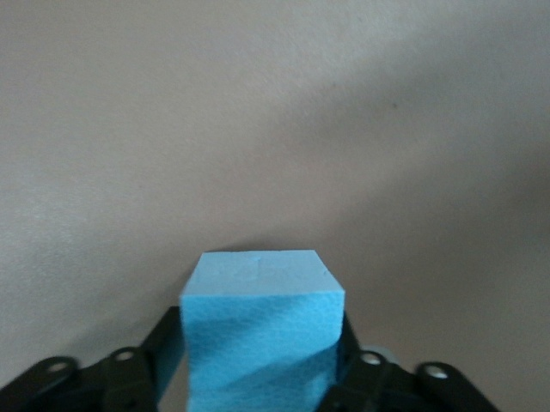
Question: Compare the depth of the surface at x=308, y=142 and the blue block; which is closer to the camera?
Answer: the blue block

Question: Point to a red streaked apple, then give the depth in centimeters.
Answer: I'd need a view that shows the red streaked apple, and this one doesn't.

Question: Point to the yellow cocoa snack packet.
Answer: I can't spot any yellow cocoa snack packet.

